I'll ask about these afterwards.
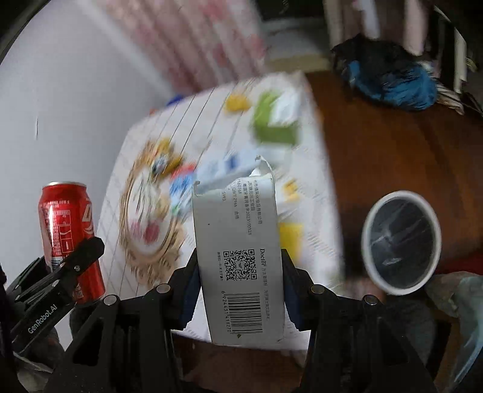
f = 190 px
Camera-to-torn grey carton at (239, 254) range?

10.0 cm, roughly.

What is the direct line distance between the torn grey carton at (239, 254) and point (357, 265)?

Just about 62.2 cm.

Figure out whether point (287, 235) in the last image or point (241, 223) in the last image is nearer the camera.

That's point (241, 223) in the last image.

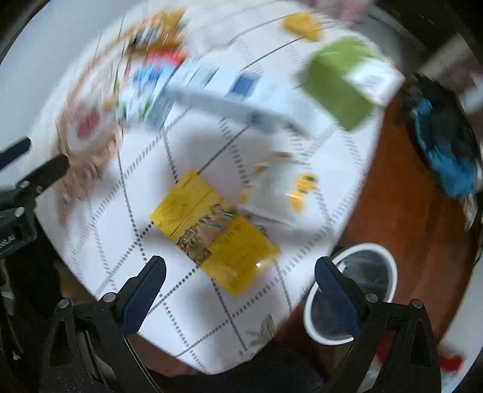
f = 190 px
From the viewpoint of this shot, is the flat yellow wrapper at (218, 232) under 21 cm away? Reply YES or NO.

YES

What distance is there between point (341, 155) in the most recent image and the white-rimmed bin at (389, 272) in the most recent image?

Approximately 33.3 cm.

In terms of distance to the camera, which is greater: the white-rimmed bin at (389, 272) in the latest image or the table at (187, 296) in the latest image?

My answer is the white-rimmed bin.

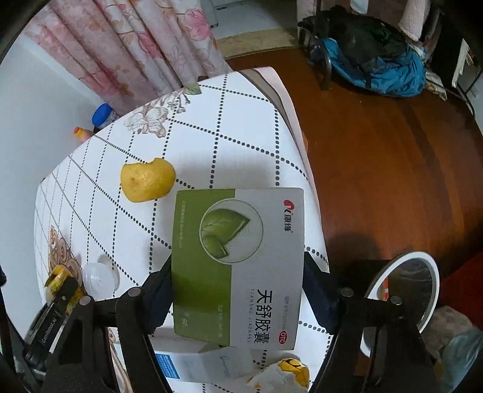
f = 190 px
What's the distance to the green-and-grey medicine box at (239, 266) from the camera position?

8.4 cm.

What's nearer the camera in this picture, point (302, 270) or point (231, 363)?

That's point (302, 270).

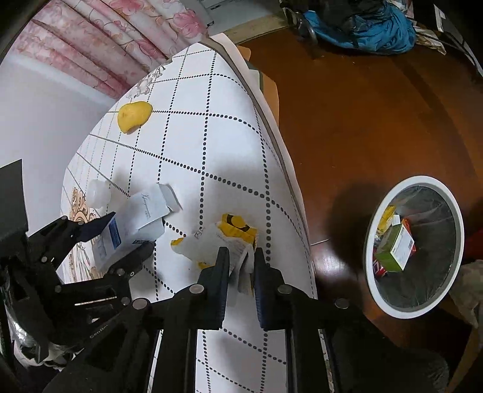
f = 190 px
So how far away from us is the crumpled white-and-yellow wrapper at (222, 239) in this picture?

It's roughly 13.2 cm from the lens.

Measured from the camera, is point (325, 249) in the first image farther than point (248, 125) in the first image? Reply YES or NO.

NO

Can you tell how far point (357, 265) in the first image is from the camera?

53.1 cm from the camera.

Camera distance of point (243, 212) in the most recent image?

Roughly 13.8 cm.

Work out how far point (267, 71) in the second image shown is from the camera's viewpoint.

Close to 17.0 cm.

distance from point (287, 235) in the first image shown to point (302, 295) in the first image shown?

Best guess: 16.8 cm.

